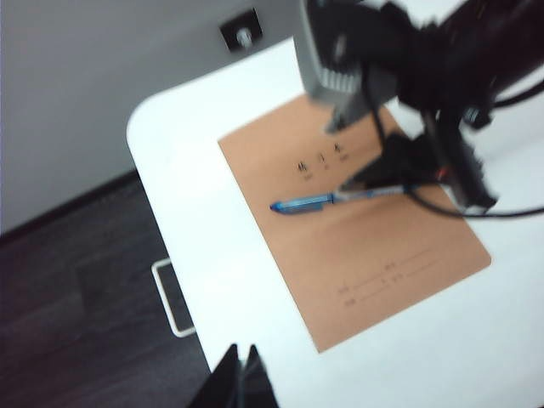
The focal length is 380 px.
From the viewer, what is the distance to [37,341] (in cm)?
118.0

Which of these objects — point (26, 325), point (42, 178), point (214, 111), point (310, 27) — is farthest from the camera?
point (26, 325)

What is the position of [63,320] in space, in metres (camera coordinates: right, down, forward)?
(-0.657, 0.353, 1.181)

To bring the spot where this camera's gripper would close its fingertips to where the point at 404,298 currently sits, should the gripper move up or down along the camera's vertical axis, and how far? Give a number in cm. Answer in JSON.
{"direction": "down", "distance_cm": 4.7}

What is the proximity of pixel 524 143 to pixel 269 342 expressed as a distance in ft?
1.02

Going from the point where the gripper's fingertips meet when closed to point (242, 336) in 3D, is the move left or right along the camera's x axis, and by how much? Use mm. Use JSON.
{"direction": "left", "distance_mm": 26}

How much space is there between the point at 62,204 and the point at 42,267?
0.22 metres

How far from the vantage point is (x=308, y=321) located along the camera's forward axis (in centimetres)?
36.0

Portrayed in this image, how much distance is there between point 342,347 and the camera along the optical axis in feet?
1.15

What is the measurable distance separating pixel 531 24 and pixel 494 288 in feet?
0.76

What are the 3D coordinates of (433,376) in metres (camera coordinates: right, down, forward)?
(0.131, 0.146, 0.329)

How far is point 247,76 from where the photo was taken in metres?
0.46

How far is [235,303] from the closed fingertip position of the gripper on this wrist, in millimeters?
296

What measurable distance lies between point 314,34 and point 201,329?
0.969ft

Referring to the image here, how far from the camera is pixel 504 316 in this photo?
1.096 ft

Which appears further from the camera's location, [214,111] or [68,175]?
[68,175]

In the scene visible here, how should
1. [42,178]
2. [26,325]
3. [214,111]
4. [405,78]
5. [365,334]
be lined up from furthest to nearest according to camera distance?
[26,325], [42,178], [214,111], [365,334], [405,78]

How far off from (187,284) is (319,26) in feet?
0.96

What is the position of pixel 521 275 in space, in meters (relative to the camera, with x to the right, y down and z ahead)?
(0.214, 0.063, 0.342)

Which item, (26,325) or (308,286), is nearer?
(308,286)

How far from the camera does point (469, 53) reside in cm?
21.0

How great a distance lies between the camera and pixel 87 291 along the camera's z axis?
119.2 cm

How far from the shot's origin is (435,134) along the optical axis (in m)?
0.23

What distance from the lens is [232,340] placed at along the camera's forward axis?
371 millimetres

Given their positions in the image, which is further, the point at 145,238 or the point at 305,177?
the point at 145,238

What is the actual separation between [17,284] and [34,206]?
28.2 cm

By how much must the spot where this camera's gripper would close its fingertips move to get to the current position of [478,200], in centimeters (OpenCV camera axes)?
(11.8, -4.1, 11.6)
